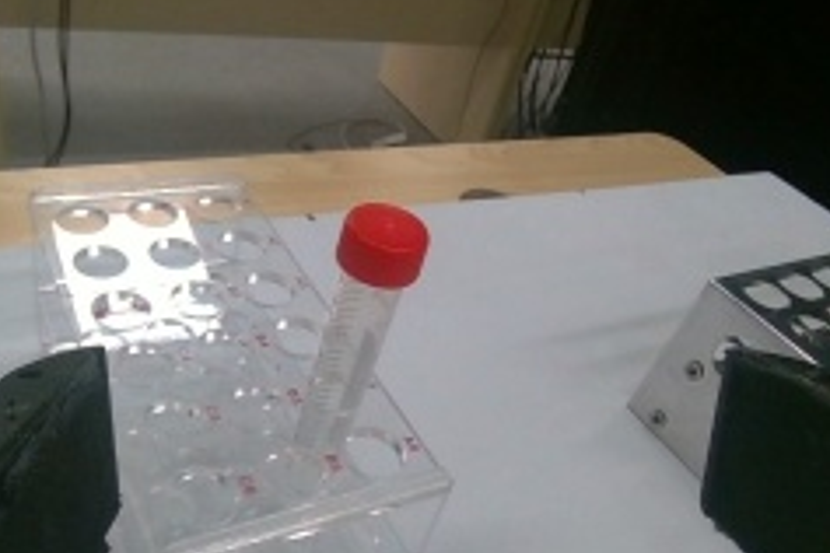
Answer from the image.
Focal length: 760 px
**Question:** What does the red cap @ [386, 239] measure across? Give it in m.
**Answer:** 0.019 m

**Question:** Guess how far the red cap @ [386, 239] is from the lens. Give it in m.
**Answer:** 0.175 m

